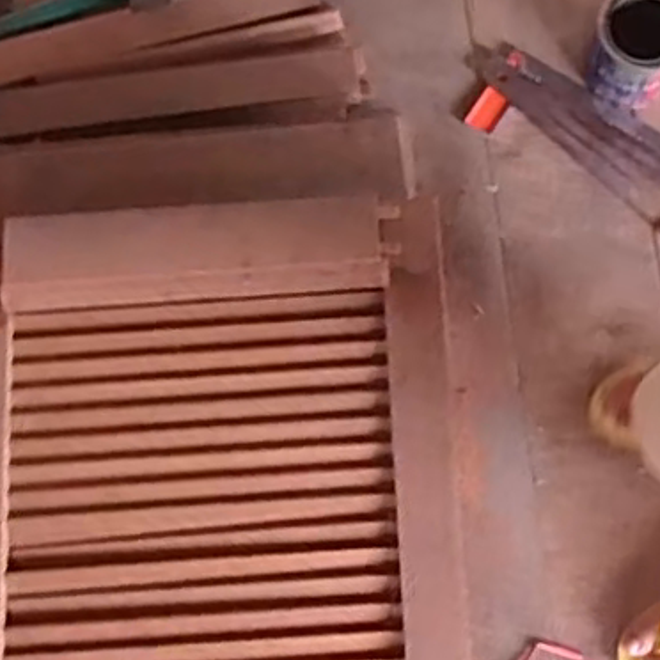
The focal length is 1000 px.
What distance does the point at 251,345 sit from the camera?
103.9 centimetres

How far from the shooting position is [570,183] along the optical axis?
1.23 m

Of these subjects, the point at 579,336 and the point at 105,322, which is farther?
the point at 579,336

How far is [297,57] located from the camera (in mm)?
1258

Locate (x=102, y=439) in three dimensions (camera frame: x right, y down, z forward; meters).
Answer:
(-0.229, 0.109, 1.041)

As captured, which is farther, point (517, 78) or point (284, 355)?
point (517, 78)

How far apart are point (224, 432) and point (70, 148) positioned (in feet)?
1.21

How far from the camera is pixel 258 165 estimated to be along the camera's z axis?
44.31 inches

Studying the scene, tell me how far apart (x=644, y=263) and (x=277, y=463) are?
0.52m

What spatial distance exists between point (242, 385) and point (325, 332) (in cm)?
10.1

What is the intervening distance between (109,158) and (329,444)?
402 mm

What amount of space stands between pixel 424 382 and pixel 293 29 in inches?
20.58

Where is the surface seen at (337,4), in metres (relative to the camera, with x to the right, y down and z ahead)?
(0.010, -0.425, 1.286)

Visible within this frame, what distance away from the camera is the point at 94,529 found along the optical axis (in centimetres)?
103.0

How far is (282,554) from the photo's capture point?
1011 mm

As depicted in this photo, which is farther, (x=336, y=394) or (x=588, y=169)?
(x=588, y=169)

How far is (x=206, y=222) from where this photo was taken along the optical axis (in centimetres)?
101.2

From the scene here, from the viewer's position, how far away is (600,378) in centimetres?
120.1

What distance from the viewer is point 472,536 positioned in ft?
3.86

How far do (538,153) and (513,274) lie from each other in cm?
16.1

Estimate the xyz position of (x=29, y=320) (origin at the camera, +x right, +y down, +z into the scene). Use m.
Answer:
(-0.306, -0.011, 1.049)
